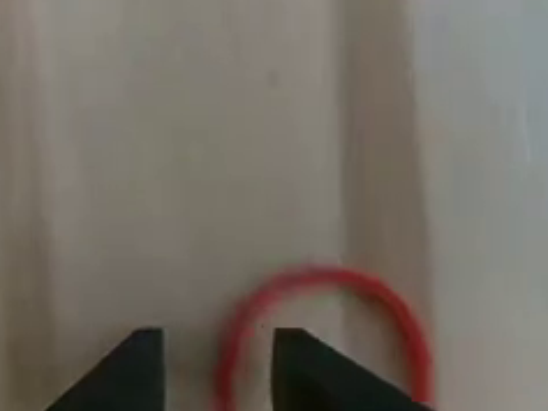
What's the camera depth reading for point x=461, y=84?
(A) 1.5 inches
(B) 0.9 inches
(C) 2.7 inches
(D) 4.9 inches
D

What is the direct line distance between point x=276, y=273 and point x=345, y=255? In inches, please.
0.5 inches

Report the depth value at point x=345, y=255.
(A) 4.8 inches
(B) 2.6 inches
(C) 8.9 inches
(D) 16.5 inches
A

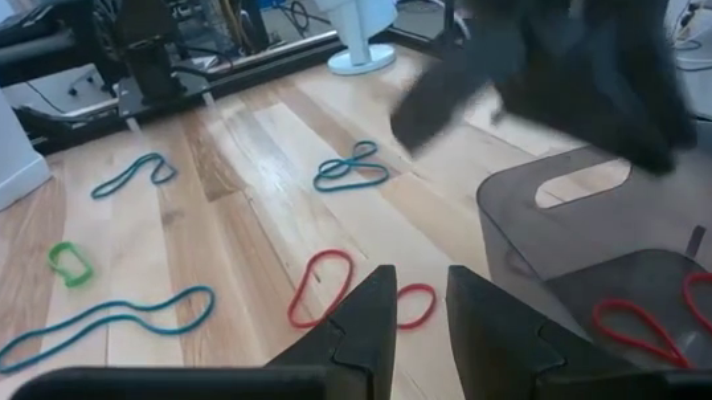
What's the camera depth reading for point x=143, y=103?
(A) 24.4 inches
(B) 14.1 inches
A

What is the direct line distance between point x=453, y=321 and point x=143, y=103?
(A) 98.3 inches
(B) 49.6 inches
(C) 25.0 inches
C

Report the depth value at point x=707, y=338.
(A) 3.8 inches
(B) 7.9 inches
B

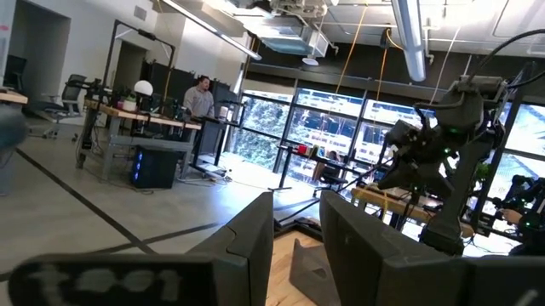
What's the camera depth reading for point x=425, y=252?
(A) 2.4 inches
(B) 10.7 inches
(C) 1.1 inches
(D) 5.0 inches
A

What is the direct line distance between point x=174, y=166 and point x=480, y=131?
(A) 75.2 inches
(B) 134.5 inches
B

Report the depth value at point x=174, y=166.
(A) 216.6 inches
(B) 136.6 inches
B

